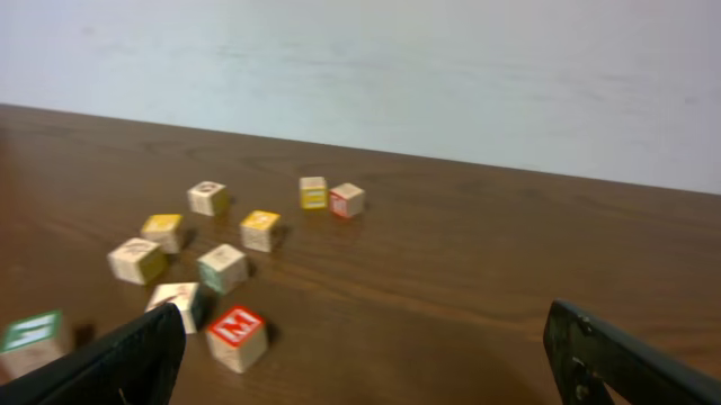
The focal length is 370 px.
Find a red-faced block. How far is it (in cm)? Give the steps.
Position in the image: (236, 335)
Edges: (217, 359), (260, 316)
Size in the image = √((260 − 217)² + (359 − 316)²) = 61 px
Actual size ≈ 4.5 cm
Depth = focal length × actual size ÷ size in the image = 370 × 4.5 ÷ 61 = 27.3 cm
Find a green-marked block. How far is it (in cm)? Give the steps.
Position in the image: (221, 268)
Edges: (211, 249), (234, 286)
Size in the image = √((234 − 211)² + (286 − 249)²) = 44 px
Actual size ≈ 4.0 cm
Depth = focal length × actual size ÷ size in the image = 370 × 4.0 ÷ 44 = 33.6 cm
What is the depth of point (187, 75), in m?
0.641
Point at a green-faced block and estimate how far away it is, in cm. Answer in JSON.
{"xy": [33, 335], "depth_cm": 25.4}
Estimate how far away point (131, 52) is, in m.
0.651
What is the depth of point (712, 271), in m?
0.381
